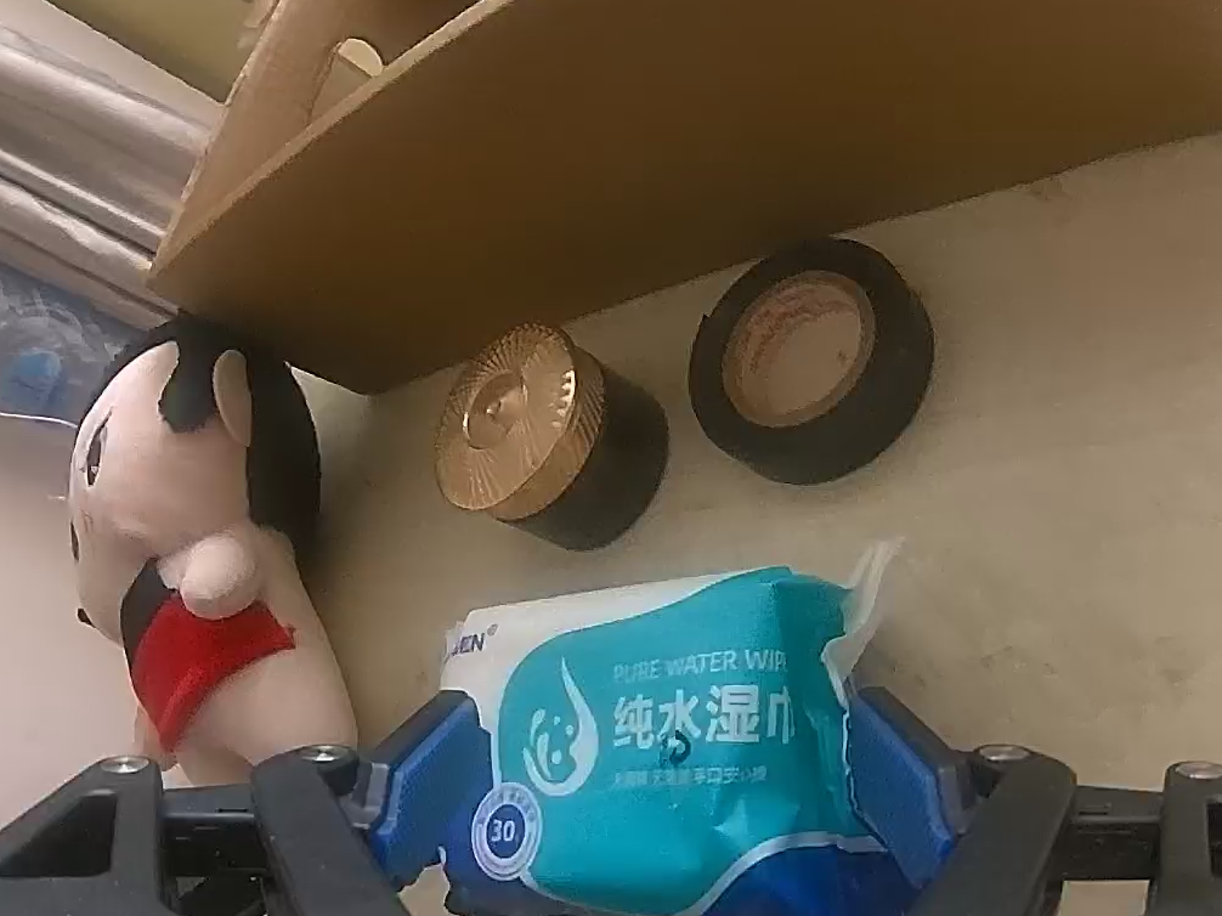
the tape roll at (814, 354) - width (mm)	66
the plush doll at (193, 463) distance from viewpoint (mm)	313
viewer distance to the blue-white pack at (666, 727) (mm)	142
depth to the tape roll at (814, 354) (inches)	9.9
